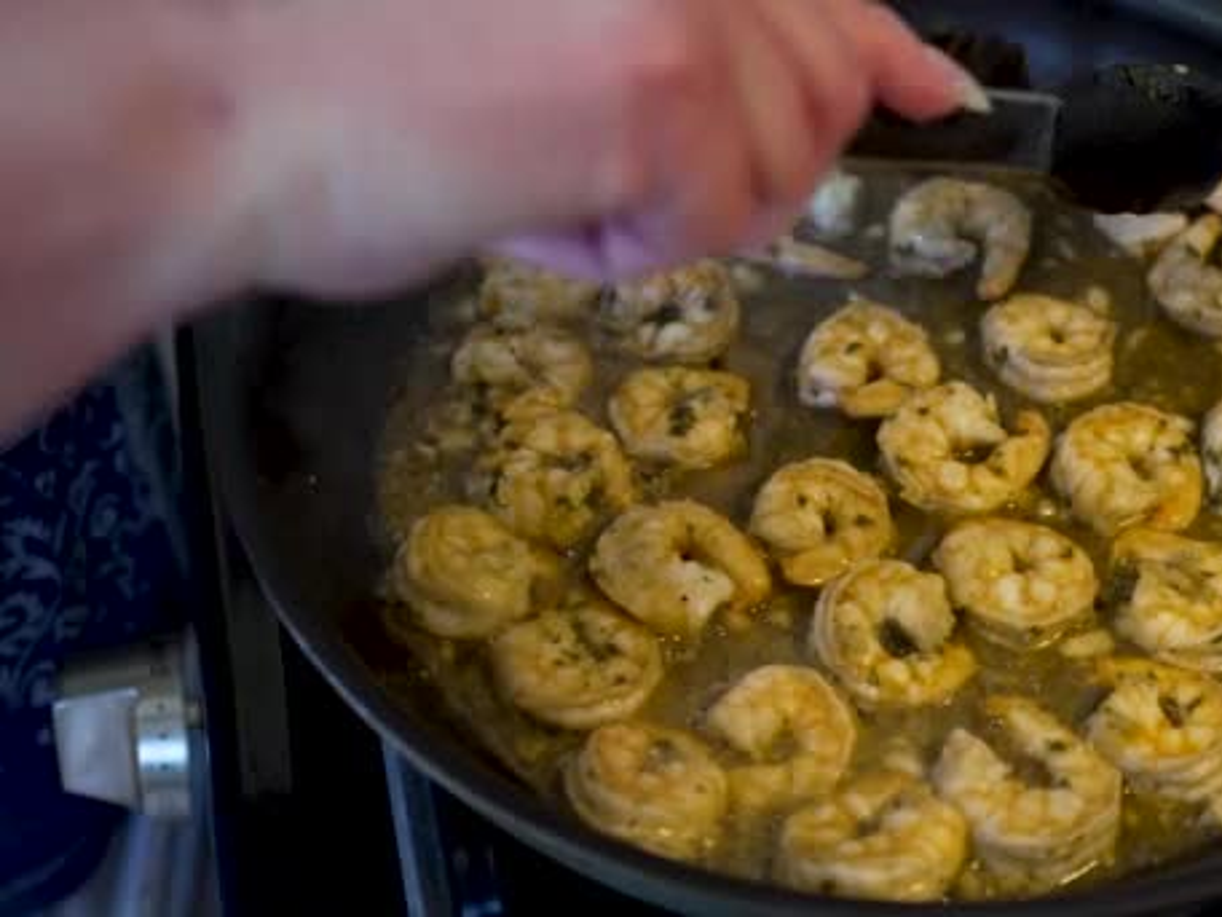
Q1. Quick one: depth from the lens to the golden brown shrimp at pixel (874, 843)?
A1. Approximately 634 mm

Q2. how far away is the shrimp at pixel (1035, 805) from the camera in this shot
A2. Approximately 644 mm

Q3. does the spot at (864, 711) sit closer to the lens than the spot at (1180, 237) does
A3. Yes

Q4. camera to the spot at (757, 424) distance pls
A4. Approximately 742 mm

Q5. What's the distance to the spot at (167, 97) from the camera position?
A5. Approximately 496 mm

